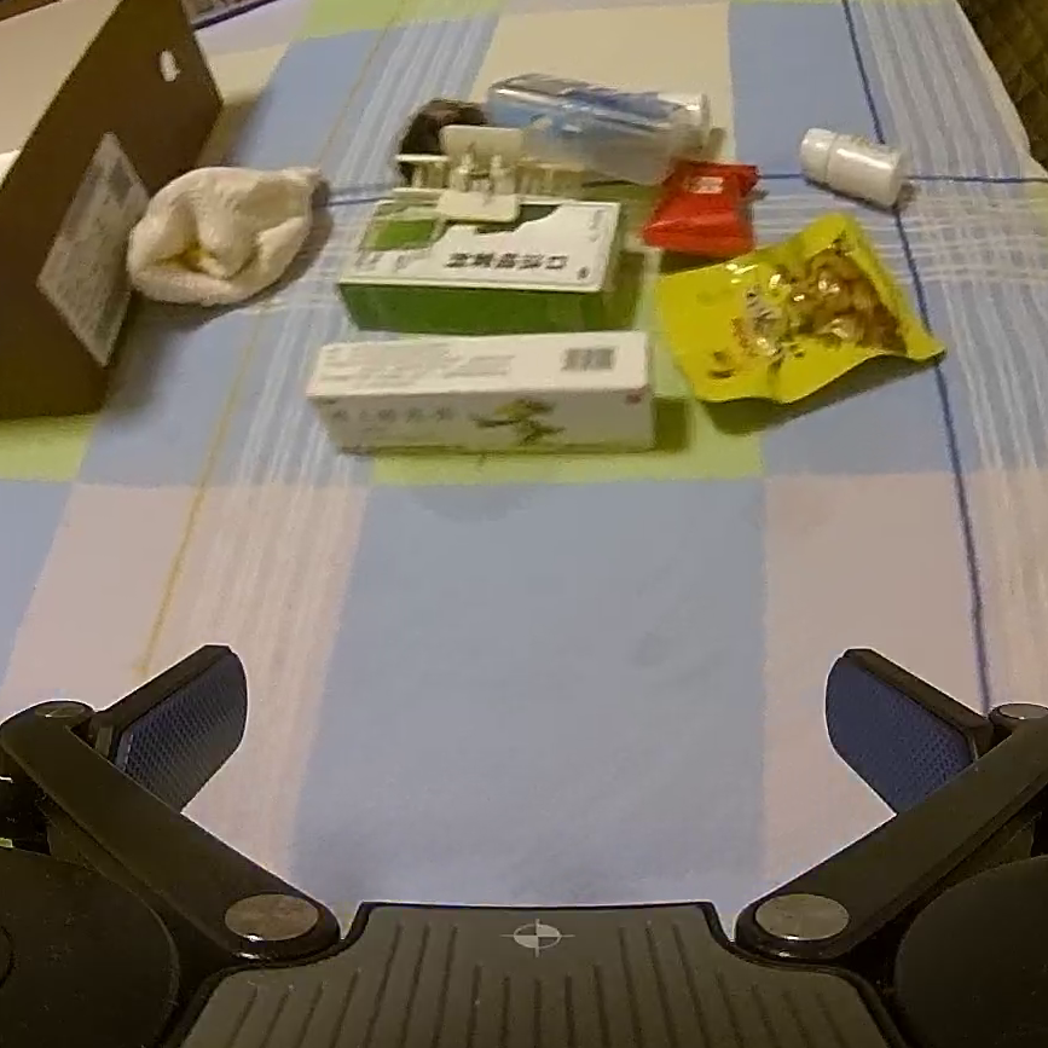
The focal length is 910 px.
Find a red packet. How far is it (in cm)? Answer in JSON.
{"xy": [701, 207], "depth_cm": 38.2}
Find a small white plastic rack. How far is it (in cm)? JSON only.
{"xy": [485, 164], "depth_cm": 38.4}
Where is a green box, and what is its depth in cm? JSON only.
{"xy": [479, 270], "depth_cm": 36.7}
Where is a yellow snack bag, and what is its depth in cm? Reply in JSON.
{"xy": [793, 318], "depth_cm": 34.6}
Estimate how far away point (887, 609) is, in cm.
28.7
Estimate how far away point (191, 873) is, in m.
0.062
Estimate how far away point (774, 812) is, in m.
0.254
